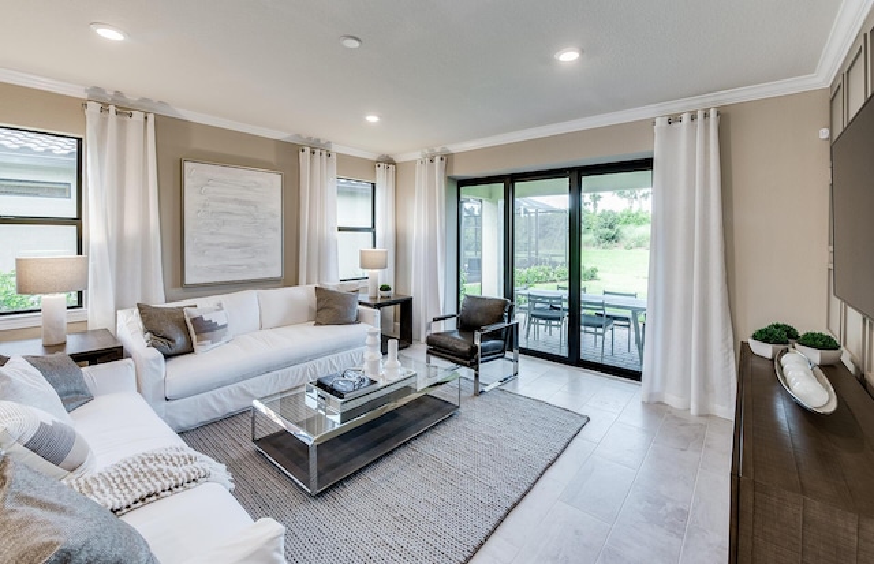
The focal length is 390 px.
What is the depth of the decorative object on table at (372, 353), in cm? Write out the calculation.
Endpoints: (374, 327), (371, 377)
True span ≈ 37.8 cm
Span in pixels = √((374 − 371)² + (377 − 327)²) = 50 px
Depth = focal length × true span ÷ span in pixels = 390 × 37.8 ÷ 50 = 294.8 cm
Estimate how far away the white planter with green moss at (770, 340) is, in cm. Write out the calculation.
Endpoints: (753, 352), (790, 325)
True span ≈ 30.2 cm
Span in pixels = √((790 − 753)² + (352 − 325)²) = 46 px
Depth = focal length × true span ÷ span in pixels = 390 × 30.2 ÷ 46 = 256.0 cm
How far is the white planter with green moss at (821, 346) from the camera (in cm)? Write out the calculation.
Endpoints: (794, 346), (841, 346)
True span ≈ 26.6 cm
Span in pixels = 841 − 794 = 47 px
Depth = focal length × true span ÷ span in pixels = 390 × 26.6 ÷ 47 = 220.7 cm
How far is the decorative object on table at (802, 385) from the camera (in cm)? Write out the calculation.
Endpoints: (776, 354), (834, 411)
True span ≈ 36.0 cm
Span in pixels = √((834 − 776)² + (411 − 354)²) = 81 px
Depth = focal length × true span ÷ span in pixels = 390 × 36.0 ÷ 81 = 173.3 cm
